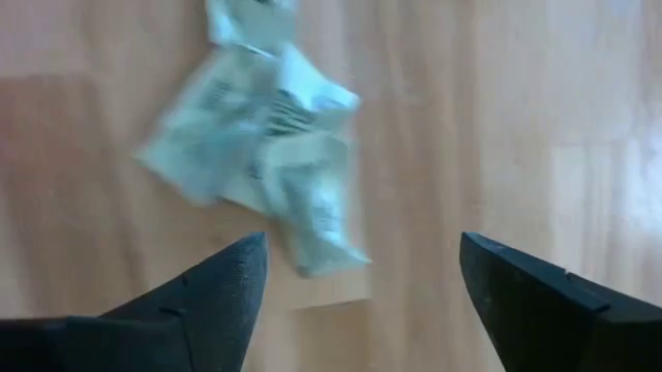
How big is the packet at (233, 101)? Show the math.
Actual span ≈ 5.9 cm
Edge pixels: (172, 183), (267, 57)
Apparent span = √((267 - 172)² + (183 - 57)²) = 158 px
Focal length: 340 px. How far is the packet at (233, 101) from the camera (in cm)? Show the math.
Distance from the camera = focal length · actual span / apparent span = 340 · 5.9 / 158 = 12.7 cm
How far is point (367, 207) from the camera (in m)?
0.138
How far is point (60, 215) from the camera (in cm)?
12.4
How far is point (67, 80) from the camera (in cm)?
11.9
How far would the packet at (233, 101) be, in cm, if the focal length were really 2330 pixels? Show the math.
Distance from the camera = focal length · actual span / apparent span = 2330 · 5.9 / 158 = 87.0 cm
